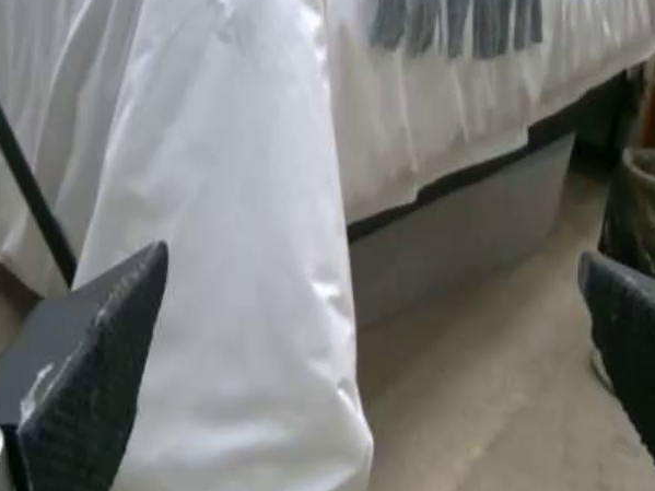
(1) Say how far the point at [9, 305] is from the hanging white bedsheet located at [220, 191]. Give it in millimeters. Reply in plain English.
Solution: Between the point at [9, 305] and the hanging white bedsheet located at [220, 191], the distance is 615mm.
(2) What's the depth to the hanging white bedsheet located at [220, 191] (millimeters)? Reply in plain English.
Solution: The hanging white bedsheet located at [220, 191] appears at a camera distance of 377mm.
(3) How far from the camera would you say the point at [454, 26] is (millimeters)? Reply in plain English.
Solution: The camera is separated from the point at [454, 26] by 616mm.
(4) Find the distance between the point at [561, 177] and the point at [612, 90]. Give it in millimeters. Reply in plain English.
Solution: The Euclidean distance from the point at [561, 177] to the point at [612, 90] measures 466mm.
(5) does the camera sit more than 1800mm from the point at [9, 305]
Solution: no
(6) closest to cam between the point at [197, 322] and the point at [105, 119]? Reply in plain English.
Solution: The point at [197, 322] and the point at [105, 119] differ in depth, and the closer of them is the point at [197, 322].
